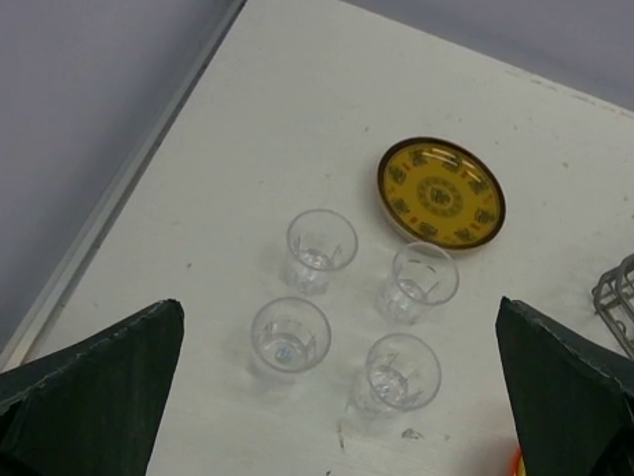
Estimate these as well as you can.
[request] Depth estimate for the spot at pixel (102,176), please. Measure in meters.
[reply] 0.551 m
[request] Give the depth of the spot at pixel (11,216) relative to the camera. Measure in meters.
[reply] 0.440 m
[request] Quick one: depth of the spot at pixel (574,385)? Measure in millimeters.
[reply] 94 mm
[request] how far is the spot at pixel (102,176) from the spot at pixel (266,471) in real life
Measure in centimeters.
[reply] 32.4 cm
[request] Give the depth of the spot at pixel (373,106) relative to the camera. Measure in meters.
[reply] 0.666 m
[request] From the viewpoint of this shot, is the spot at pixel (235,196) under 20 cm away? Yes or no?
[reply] no
